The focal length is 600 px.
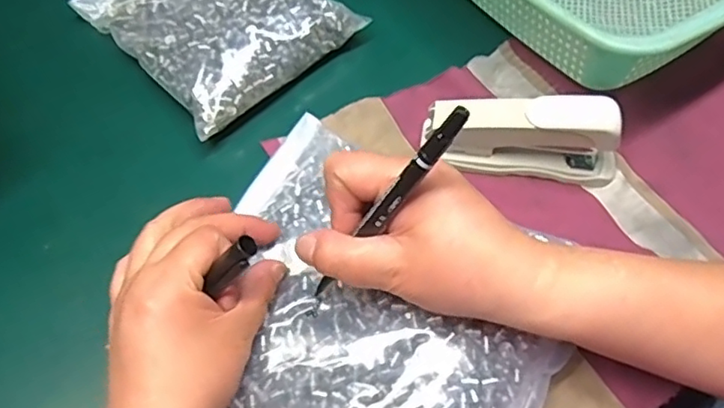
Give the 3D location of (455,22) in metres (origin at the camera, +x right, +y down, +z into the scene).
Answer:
(0.071, -0.139, 0.454)

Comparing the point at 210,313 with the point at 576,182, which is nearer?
the point at 210,313

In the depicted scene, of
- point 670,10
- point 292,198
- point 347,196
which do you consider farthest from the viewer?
point 670,10

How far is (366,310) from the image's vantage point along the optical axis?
316mm

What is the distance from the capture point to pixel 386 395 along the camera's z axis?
295 millimetres

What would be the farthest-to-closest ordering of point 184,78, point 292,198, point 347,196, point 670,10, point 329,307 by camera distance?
point 670,10, point 184,78, point 292,198, point 329,307, point 347,196

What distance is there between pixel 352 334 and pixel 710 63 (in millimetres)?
325

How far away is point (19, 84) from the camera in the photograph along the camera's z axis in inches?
17.11

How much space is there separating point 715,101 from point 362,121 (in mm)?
245

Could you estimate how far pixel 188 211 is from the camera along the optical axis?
0.327 metres

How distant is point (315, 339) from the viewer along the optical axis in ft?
1.023

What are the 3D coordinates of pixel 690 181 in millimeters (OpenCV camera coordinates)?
(211, -14, 382)

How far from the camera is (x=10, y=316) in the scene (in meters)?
0.371

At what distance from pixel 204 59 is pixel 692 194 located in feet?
1.087

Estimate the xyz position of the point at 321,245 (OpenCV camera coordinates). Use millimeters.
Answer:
(-19, 19, 278)

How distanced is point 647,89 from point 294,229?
26.2cm

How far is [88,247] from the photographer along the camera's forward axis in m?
0.381

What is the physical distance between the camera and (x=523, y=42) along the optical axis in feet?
1.421

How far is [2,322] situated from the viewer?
14.57 inches

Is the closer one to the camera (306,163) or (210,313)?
(210,313)

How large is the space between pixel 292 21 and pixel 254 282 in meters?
0.201

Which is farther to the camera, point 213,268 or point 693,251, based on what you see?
point 693,251

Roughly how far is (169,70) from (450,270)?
0.260 m
